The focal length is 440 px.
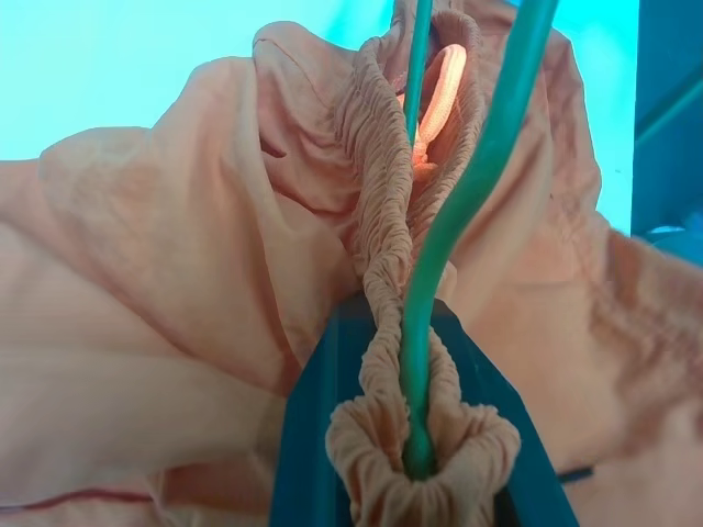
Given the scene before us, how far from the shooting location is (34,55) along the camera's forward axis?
0.200 metres

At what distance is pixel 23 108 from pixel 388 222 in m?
0.188

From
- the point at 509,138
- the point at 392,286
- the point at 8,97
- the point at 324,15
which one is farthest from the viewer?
the point at 324,15

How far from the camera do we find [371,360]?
6.3 centimetres

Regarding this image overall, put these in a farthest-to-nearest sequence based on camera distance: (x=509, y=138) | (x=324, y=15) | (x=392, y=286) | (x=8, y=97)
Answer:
(x=324, y=15) → (x=8, y=97) → (x=392, y=286) → (x=509, y=138)

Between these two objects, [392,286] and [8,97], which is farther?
[8,97]

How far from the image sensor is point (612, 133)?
23.4 cm

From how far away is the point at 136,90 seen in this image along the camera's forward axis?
0.198 meters

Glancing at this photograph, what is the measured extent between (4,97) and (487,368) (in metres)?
0.227

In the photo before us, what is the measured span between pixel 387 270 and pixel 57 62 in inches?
8.44

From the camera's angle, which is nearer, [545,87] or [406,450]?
[406,450]

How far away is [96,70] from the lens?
202 millimetres

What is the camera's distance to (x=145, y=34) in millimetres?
218

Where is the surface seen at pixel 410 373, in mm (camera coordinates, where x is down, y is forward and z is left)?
(16, 63, -8)

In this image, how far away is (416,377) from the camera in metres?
0.063

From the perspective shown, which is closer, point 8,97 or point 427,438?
point 427,438

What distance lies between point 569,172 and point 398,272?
145 mm

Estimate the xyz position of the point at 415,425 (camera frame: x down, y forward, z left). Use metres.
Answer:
(0.022, 0.060, -0.009)

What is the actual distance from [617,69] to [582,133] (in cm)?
11.1

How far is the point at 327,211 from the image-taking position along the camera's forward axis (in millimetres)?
113

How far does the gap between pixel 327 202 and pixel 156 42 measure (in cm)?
16.7

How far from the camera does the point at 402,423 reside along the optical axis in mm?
59

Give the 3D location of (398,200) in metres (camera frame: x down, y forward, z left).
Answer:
(-0.013, 0.087, -0.009)
